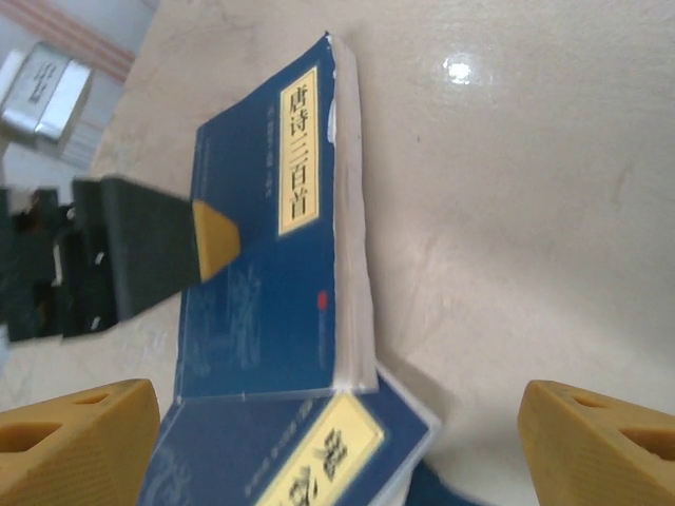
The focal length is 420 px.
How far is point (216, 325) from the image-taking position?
225mm

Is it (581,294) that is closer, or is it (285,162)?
(581,294)

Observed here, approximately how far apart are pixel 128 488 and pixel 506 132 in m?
0.181

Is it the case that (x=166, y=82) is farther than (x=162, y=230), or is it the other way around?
(x=166, y=82)

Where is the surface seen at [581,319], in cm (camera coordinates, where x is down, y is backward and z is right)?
(2.5, -14.9, 8.9)

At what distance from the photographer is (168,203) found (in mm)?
175

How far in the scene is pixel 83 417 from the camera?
7.3cm

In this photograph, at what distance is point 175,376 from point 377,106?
0.628 feet

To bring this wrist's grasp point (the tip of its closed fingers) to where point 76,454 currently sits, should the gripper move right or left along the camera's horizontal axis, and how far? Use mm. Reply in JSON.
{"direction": "left", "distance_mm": 43}

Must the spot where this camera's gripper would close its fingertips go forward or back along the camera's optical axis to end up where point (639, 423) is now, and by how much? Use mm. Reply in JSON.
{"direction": "back", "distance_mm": 22}

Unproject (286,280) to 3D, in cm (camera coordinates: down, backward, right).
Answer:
(1.5, -19.9, -2.3)

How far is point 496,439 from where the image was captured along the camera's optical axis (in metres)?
0.156

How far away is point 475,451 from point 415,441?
0.084 feet

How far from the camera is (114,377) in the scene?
1.004ft

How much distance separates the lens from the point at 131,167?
361 mm

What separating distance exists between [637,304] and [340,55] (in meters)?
0.179

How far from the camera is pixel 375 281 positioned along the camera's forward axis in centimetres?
20.0

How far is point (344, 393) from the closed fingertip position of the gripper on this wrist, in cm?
9.2

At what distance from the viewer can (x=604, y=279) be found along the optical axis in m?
0.148

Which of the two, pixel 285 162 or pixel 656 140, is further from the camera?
pixel 285 162

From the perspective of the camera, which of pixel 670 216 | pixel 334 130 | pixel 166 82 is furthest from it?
pixel 166 82

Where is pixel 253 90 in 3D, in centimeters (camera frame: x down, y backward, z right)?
(-11.1, -28.7, -5.6)

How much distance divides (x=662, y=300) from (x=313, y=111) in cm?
17.0

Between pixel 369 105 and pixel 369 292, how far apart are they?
0.105 m

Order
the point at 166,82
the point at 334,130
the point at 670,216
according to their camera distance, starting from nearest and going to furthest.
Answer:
the point at 670,216
the point at 334,130
the point at 166,82

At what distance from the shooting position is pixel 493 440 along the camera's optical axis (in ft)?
0.514

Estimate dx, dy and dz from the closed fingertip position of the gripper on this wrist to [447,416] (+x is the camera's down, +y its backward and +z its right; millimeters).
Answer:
(34, -74, 45)
